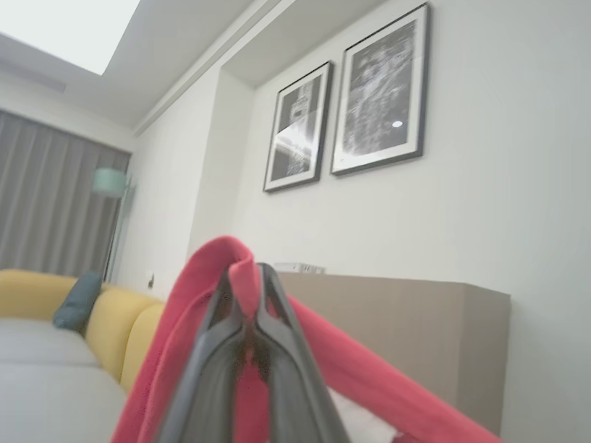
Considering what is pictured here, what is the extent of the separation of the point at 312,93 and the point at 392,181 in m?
0.746

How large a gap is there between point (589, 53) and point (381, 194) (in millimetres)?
696

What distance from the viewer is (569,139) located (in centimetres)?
102.9

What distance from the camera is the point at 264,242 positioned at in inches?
75.66

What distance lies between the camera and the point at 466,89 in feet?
4.233

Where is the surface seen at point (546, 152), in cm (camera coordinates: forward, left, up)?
(105.9, -68.3, 18.7)

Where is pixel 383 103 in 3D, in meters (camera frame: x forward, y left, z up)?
(1.500, -0.346, 0.470)

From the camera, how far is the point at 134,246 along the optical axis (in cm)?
281.9

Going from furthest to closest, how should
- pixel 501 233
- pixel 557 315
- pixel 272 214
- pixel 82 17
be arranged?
pixel 82 17 → pixel 272 214 → pixel 501 233 → pixel 557 315

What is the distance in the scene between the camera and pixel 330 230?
5.212 ft

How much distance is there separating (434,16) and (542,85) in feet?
1.854

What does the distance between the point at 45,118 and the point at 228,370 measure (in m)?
4.076

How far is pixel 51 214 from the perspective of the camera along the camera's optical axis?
3.201 metres

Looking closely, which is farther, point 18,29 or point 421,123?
point 18,29

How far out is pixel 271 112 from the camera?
2.224 m

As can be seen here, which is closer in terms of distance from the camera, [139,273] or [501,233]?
[501,233]

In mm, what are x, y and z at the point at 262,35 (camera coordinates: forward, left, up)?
(1988, 183, 1026)

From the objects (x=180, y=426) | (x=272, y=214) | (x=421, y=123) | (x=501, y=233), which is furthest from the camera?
(x=272, y=214)

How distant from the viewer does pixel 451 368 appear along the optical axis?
0.810 meters

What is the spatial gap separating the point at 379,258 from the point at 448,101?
1.965 ft

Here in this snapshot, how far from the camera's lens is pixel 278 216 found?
1.891 meters

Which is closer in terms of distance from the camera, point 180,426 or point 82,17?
point 180,426

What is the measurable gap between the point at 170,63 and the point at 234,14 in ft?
2.549
